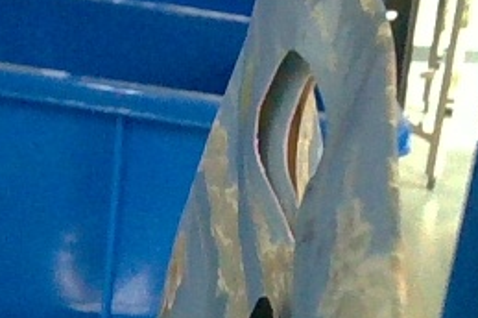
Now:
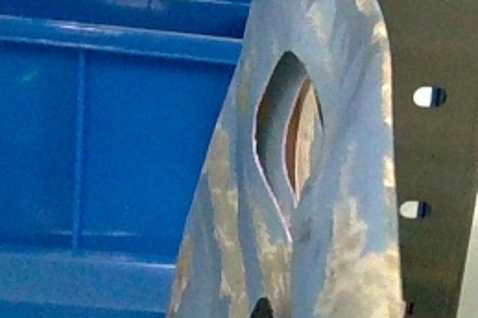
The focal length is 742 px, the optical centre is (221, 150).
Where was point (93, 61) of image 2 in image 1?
[132, 124]
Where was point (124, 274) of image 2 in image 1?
out of view
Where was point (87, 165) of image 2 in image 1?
[119, 242]
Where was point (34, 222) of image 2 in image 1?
[56, 300]
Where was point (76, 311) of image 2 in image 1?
out of view
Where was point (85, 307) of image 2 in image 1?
out of view
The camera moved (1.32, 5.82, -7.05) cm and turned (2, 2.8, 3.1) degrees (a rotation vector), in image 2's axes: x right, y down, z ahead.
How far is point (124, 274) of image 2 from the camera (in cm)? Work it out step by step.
In image 1: out of view, so can't triangulate
Depth ≈ 46.9 cm
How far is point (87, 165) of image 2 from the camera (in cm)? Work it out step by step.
In image 1: (119, 242)
Lens distortion: small
With the camera's turn undone = (119, 242) rotated by (-2, -2.8, -3.1) degrees = (87, 276)
Disparity in y = 276 − 165 = 111 px
Pixels from centre = 276 − 150 = 126 px
Depth = (focal length × move down − pixels from centre × move ahead) ÷ disparity = (742 × 5.82 − 126 × (-7.05)) ÷ 111 = (4318.44 − (-888.3)) ÷ 111 = 5206.74 ÷ 111 = 46.9 cm
